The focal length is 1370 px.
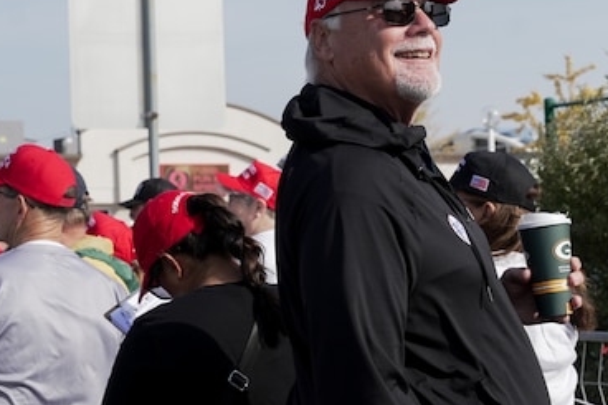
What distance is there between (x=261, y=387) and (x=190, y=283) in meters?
0.39

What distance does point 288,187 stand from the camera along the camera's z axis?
2726 millimetres

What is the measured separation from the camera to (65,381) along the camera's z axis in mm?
4571

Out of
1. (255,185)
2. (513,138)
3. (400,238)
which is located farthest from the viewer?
(513,138)

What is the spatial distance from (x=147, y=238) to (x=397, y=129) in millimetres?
1123

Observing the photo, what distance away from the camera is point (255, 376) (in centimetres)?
344

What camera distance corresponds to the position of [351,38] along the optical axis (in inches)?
115

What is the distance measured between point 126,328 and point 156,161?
15.4 feet

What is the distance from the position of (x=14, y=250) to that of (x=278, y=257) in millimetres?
2157

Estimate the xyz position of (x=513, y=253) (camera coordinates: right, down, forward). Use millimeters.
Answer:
(659, 161, 4293)

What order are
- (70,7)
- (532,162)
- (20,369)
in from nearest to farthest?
(20,369)
(70,7)
(532,162)

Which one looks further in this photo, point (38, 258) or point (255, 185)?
point (255, 185)

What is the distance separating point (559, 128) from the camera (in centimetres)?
1304

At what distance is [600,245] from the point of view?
11599mm

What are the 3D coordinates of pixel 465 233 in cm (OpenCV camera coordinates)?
(33, 6, 277)

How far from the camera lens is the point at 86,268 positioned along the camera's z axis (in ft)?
15.6

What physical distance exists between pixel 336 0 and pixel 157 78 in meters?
5.87

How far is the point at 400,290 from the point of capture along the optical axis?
2549 mm

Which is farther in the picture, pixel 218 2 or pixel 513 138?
pixel 513 138

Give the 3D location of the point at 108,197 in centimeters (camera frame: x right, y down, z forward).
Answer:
(-479, -12, 3387)

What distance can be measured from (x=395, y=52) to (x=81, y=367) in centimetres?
212

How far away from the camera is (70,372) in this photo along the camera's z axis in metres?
4.58

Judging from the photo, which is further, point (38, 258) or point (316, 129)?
point (38, 258)
